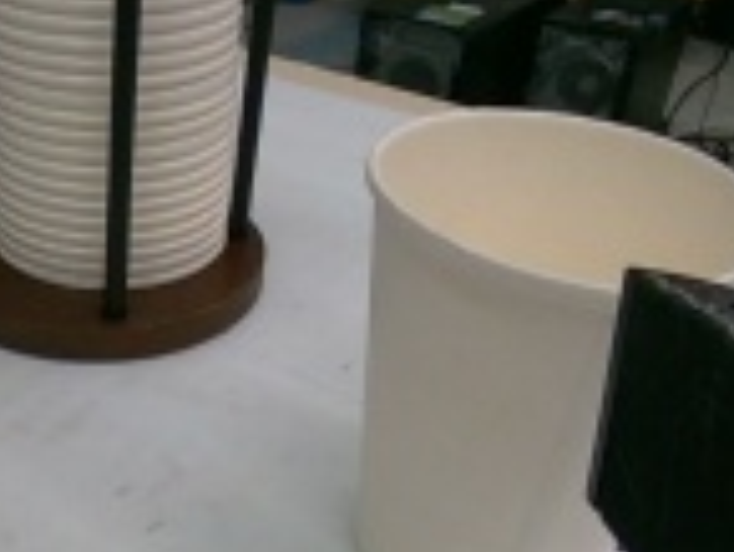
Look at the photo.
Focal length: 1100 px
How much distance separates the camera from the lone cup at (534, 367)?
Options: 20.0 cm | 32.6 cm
20.0 cm
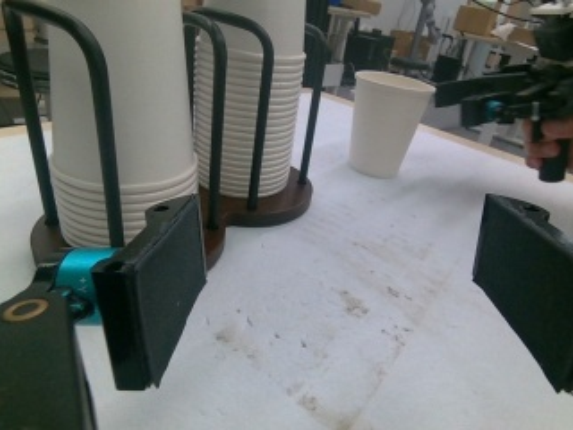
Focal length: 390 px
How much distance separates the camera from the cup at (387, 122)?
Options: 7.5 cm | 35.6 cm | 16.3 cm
35.6 cm
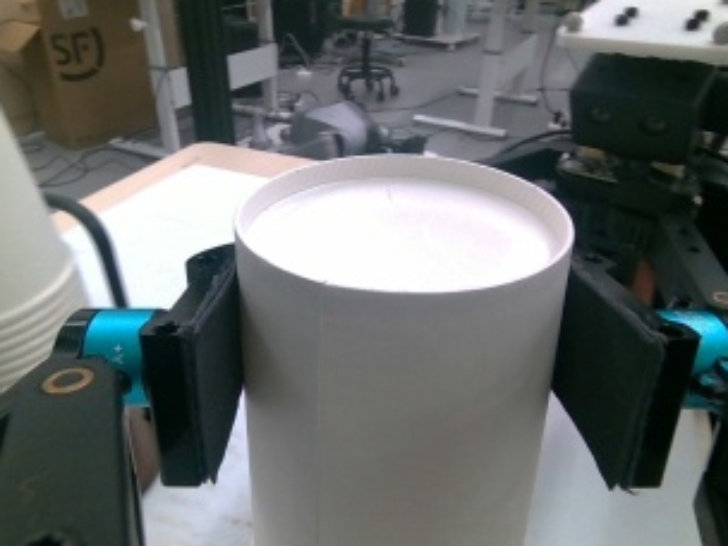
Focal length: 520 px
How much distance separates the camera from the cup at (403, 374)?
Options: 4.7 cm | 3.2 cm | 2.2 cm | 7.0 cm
7.0 cm
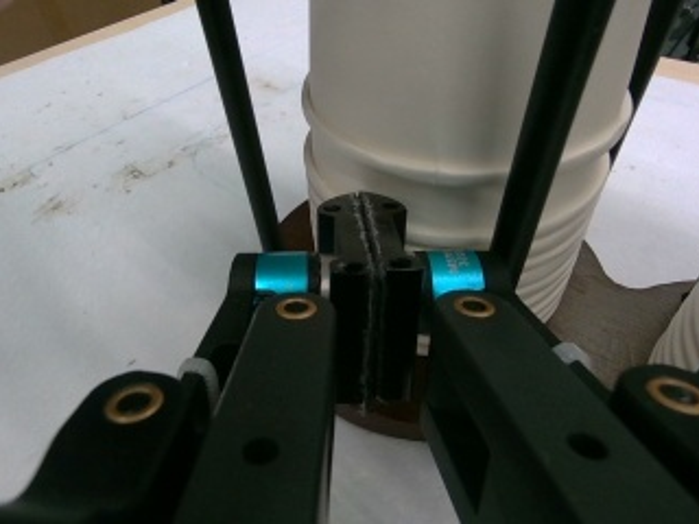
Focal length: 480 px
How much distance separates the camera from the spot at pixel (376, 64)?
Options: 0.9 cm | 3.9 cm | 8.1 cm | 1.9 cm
8.1 cm
